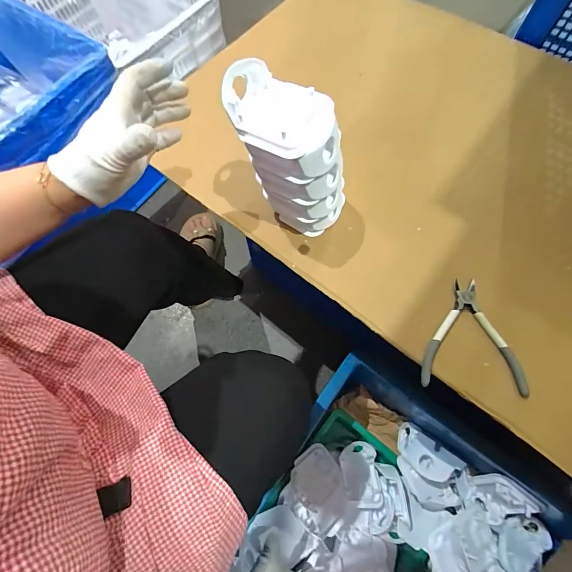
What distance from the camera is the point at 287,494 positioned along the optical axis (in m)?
0.593

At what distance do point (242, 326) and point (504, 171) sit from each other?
1.995ft

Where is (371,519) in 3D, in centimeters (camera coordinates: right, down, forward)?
(15.8, 43.1, 62.9)

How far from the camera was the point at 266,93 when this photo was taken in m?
0.375

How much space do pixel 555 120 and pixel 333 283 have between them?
1.349 feet

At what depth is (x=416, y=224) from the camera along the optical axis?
47.5 centimetres

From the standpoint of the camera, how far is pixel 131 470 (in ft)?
1.026

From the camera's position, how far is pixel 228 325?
2.758ft

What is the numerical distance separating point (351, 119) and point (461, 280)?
0.342 metres

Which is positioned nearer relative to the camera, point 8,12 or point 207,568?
point 207,568

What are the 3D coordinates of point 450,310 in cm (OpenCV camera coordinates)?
(20.3, 3.1, 42.2)

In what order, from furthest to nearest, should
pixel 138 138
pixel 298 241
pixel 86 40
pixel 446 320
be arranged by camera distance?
pixel 86 40 > pixel 298 241 > pixel 446 320 > pixel 138 138

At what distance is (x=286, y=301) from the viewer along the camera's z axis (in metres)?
0.832

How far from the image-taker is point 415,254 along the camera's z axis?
0.459 metres

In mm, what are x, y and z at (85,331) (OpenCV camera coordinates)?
(-216, 49, 368)

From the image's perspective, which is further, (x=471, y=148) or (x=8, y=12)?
(x=8, y=12)

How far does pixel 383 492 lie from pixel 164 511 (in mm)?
491

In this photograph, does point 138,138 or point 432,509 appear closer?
point 138,138

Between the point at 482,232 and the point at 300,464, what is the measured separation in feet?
1.587

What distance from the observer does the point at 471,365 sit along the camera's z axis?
0.405 metres

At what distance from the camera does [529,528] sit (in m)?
0.582

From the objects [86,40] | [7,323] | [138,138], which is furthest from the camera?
[86,40]

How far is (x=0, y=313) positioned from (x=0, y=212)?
0.365ft
